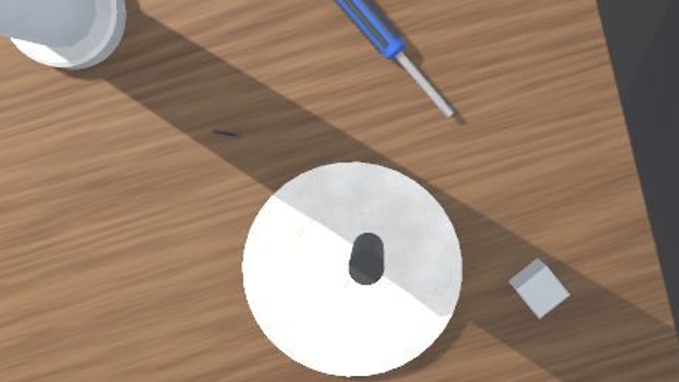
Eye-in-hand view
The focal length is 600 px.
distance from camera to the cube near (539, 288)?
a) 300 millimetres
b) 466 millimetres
b)
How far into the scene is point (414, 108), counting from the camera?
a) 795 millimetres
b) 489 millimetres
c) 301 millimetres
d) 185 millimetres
b)
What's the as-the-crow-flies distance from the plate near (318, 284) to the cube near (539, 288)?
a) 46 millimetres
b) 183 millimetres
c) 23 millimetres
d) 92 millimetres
b)
